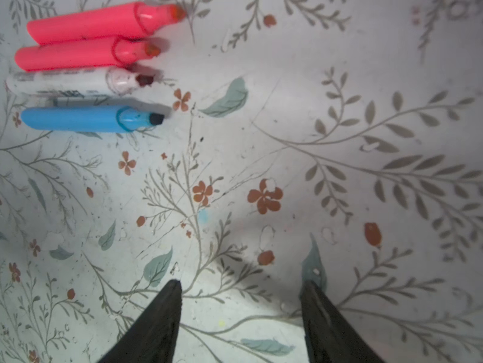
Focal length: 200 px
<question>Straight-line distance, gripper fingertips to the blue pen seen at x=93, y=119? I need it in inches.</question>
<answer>About 4.8 in straight-line.</answer>
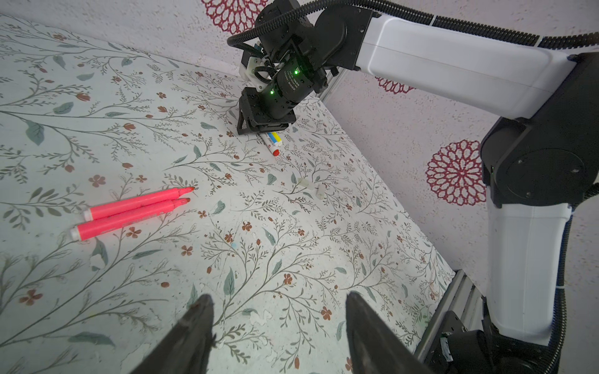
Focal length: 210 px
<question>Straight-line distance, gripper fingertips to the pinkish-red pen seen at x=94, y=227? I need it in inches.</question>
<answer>About 9.1 in straight-line.</answer>
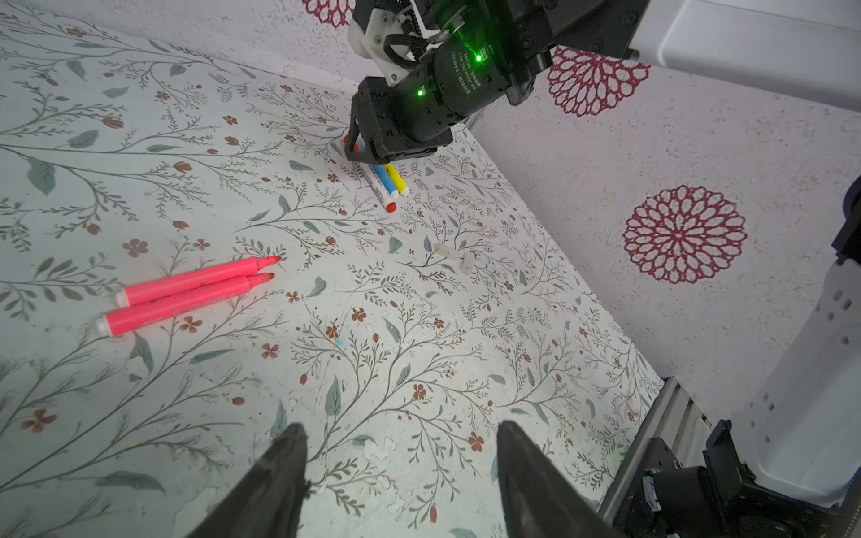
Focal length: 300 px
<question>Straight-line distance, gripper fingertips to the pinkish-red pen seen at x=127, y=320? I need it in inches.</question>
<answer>About 8.9 in straight-line.</answer>
